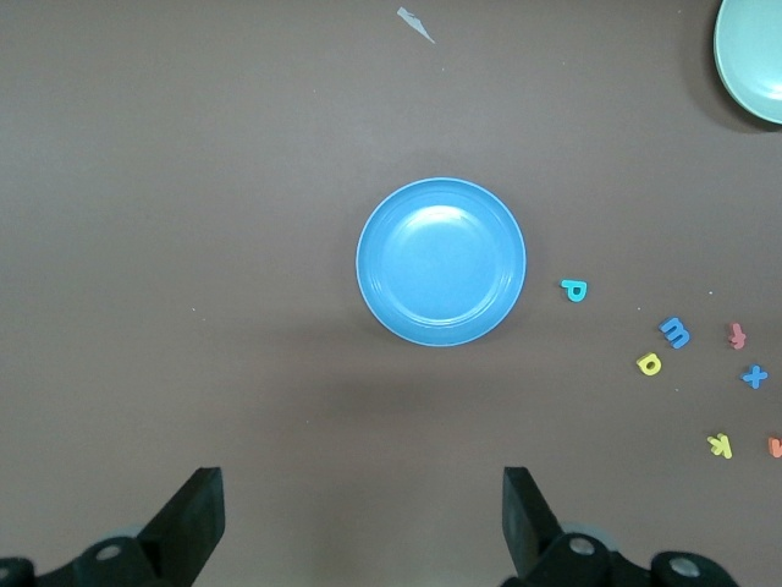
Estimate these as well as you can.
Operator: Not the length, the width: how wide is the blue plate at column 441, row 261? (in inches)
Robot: 7.6 in
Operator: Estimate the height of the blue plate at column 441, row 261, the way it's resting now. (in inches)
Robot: 0.8 in
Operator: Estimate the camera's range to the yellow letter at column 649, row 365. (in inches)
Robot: 23.1 in
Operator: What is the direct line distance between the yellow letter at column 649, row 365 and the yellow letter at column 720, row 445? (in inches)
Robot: 5.7 in
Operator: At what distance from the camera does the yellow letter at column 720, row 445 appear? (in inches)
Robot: 23.6 in
